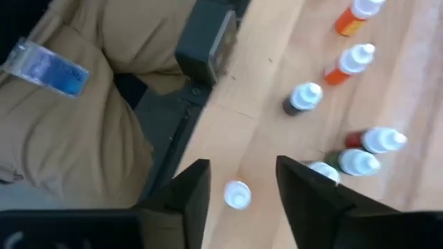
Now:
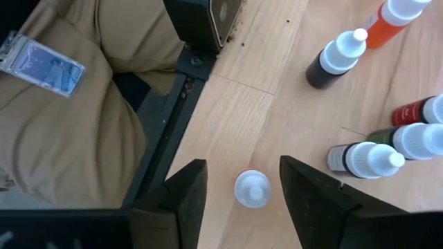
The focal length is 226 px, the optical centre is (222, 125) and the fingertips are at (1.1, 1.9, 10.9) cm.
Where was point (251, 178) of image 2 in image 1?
[236, 187]
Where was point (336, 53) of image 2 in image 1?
[300, 98]
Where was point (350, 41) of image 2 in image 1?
[308, 93]
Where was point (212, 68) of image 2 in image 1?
[209, 97]
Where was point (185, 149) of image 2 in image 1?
[188, 158]
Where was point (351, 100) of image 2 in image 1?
[316, 125]
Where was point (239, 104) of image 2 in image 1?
[231, 126]
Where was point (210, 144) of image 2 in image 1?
[207, 156]
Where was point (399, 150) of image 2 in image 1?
[342, 168]
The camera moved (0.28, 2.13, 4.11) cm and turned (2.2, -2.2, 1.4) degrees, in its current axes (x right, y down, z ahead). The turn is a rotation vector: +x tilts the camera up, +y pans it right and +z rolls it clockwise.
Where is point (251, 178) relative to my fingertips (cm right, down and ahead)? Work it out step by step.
Same point in image 1: (236, 187)
Lens distortion: small
With the camera's turn undone = (236, 187) rotated by (-2.2, 2.2, -1.4) degrees = (247, 196)
Disparity in y = 196 - 178 = 18 px
Pixels from centre = 196 - 125 = 71 px
Depth = (focal length * move down - pixels from centre * move ahead) / disparity = (226 * 2.13 - 71 * 4.11) / 18 = (481.38 - 291.81) / 18 = 189.57 / 18 = 10.5 cm
Right of the camera = (x - centre x) * depth / focal length = (251 - 222) * 10.5 / 226 = 1.3 cm
Down from the camera = (y - centre y) * depth / focal length = (178 - 125) * 10.5 / 226 = 2.5 cm
Offset = (right, down, depth) - fingertips = (1.3, 2.5, 10.5) - (1.1, 1.9, 10.9) = (0.2, 0.6, -0.4) cm
Would the fingertips close on that exact spot? yes
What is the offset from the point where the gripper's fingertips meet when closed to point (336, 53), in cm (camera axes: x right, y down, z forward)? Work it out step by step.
Same point in image 1: (300, 98)
Lens distortion: small
With the camera's turn undone = (300, 98) rotated by (-2.2, 2.2, -1.4) degrees = (309, 104)
Disparity in y = 104 - 53 = 51 px
Pixels from centre = 104 - 125 = -21 px
Depth = (focal length * move down - pixels from centre * move ahead) / disparity = (226 * 2.13 - (-21) * 4.11) / 51 = (481.38 - (-86.31)) / 51 = 567.69 / 51 = 11.1 cm
Right of the camera = (x - centre x) * depth / focal length = (336 - 222) * 11.1 / 226 = 5.6 cm
Down from the camera = (y - centre y) * depth / focal length = (53 - 125) * 11.1 / 226 = -3.5 cm
Offset = (right, down, depth) - fingertips = (5.6, -3.5, 11.1) - (1.1, 1.9, 10.9) = (4.5, -5.4, 0.2) cm
Would the fingertips close on that exact spot? no
